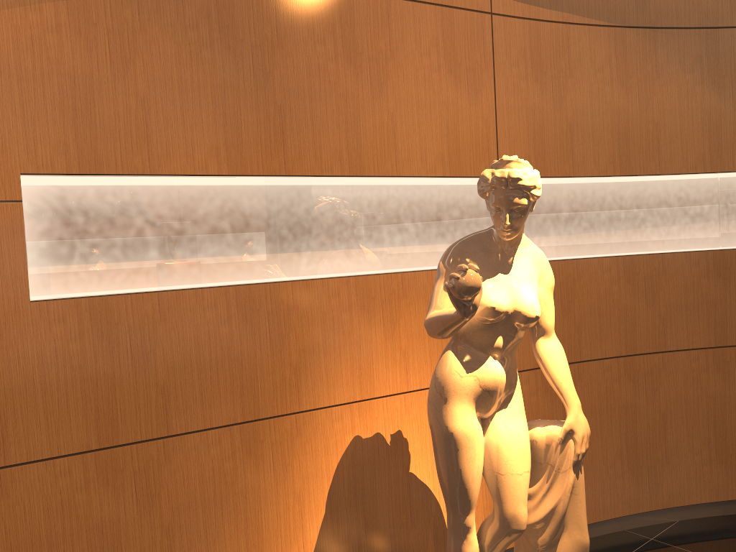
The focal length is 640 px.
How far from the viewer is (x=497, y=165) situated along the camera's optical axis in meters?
2.06

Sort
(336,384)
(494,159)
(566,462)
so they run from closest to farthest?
(566,462) < (336,384) < (494,159)

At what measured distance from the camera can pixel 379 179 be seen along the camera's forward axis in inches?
104

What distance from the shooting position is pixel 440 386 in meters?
2.16

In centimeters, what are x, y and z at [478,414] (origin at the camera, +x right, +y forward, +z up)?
(38, 219, -47)

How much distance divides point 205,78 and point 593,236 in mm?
2004

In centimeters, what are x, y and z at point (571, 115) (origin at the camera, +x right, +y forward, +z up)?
(99, 312, 79)

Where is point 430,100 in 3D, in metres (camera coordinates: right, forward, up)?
(0.27, 2.76, 0.76)

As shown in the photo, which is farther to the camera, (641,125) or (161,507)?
(641,125)

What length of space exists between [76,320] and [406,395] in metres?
1.34

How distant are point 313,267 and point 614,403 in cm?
178

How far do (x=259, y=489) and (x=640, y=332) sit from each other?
2079 mm

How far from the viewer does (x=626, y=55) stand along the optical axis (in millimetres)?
3213

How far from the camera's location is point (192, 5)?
2265mm

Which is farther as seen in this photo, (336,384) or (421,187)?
(421,187)

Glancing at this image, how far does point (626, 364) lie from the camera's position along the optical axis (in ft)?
10.7

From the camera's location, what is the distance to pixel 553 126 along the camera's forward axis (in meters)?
3.09

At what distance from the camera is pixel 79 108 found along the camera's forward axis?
2.09 meters

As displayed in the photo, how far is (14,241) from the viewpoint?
2.01 meters

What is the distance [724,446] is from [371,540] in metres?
2.03

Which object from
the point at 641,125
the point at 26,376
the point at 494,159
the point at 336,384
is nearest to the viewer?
the point at 26,376

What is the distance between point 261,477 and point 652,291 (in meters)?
2.18

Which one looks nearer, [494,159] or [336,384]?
[336,384]
